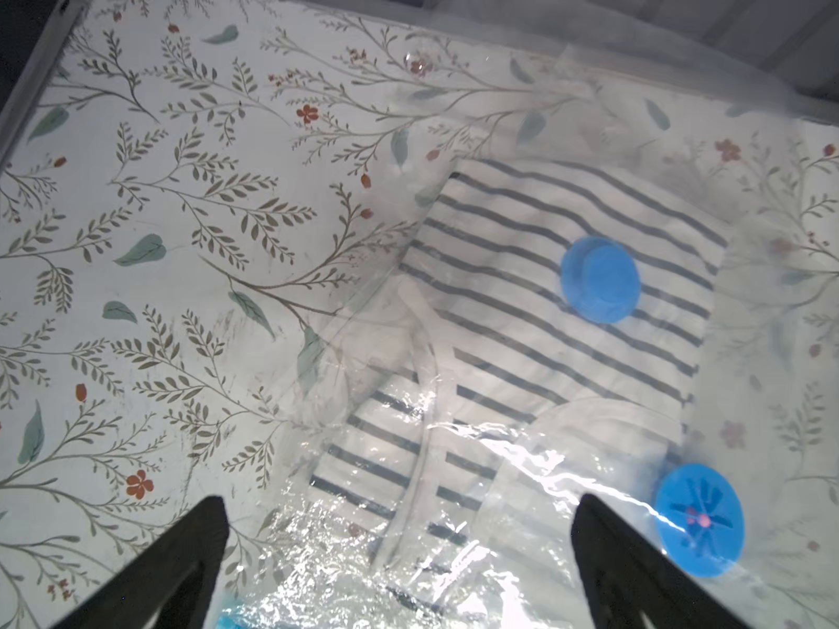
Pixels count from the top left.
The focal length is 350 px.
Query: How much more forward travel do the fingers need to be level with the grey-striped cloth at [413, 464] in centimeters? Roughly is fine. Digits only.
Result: 9
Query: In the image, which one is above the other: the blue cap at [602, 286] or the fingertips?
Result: the blue cap at [602, 286]
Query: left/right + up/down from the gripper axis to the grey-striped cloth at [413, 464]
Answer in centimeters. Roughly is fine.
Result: right: 1, down: 8
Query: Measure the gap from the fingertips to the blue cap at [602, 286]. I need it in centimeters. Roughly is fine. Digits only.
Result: 19
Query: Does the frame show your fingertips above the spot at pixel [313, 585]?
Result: yes
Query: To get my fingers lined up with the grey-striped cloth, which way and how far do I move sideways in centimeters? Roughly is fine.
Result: right: 1
